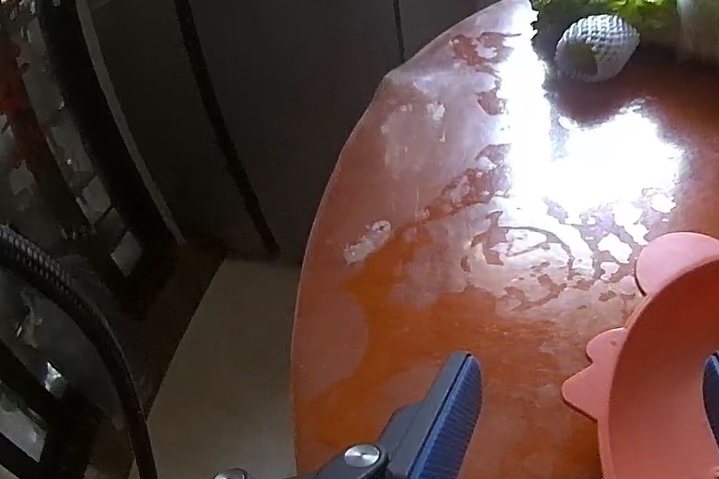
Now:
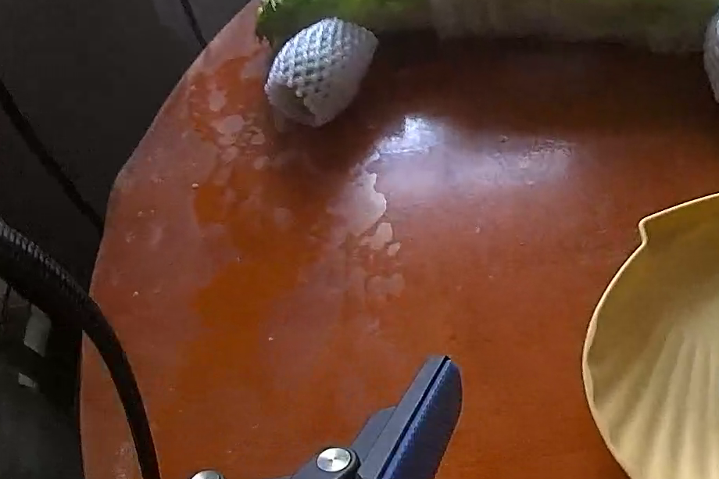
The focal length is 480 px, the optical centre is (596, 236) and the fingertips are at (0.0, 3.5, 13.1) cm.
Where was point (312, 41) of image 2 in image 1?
[603, 23]
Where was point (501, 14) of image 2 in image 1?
out of view
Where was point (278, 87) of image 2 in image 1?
[573, 44]
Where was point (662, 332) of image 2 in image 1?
out of view
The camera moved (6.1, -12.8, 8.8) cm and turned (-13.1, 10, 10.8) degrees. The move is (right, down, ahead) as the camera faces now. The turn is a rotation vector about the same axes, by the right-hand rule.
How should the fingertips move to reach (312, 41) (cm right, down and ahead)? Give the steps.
Same point in image 1: (603, 23)
Lens distortion: too large to triangulate
Depth by eye ≈ 20.7 cm
Right of the camera ≈ -15.1 cm
Down from the camera ≈ -10.4 cm
From the fingertips = (right, down, depth) - fingertips = (-15.1, -10.4, 20.7) - (0.0, 3.5, 13.1) = (-15.1, -13.9, 7.6) cm
Between the fingers? no
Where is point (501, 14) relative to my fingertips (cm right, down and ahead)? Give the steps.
Same point in image 1: out of view, so can't triangulate
Depth by eye ≈ 25.2 cm
Right of the camera ≈ -5.5 cm
Down from the camera ≈ -12.8 cm
From the fingertips = (right, down, depth) - fingertips = (-5.5, -12.8, 25.2) - (0.0, 3.5, 13.1) = (-5.5, -16.3, 12.1) cm
Between the fingers? no
